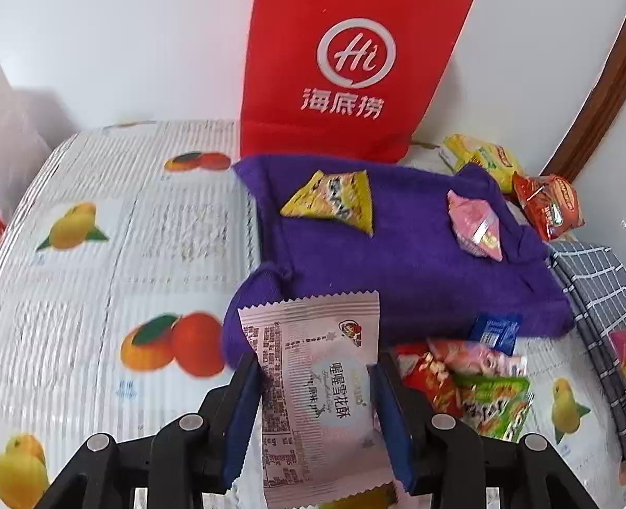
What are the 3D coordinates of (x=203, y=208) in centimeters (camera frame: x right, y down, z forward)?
(-11.0, -4.8, 30.8)

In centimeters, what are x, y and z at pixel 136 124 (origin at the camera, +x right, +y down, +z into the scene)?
(-26.2, -19.9, 40.1)

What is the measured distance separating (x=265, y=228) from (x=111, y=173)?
22.3cm

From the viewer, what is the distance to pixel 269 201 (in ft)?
0.96

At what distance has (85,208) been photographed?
27.7cm

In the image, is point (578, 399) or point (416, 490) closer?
point (416, 490)

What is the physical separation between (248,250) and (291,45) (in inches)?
8.33

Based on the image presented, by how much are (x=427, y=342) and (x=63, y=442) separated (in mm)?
285

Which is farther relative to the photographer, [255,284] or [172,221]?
[172,221]

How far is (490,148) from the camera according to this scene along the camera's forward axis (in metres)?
0.46

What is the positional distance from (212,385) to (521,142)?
704 mm

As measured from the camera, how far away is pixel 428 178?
0.38 meters

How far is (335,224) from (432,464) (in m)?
0.27

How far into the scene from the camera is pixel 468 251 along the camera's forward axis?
13.43 inches

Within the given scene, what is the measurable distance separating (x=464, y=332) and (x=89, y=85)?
561mm

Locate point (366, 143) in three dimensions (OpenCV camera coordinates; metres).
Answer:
(0.068, -0.142, 0.391)

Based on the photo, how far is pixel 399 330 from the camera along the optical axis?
22.2 cm

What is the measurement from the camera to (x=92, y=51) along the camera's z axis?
0.30m

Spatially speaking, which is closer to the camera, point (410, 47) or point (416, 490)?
point (416, 490)

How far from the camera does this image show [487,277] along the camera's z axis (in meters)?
0.32

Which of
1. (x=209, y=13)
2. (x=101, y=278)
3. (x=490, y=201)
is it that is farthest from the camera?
(x=490, y=201)

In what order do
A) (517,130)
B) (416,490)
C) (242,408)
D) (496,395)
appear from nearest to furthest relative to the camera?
(416,490), (242,408), (496,395), (517,130)

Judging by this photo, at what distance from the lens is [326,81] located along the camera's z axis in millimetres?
312
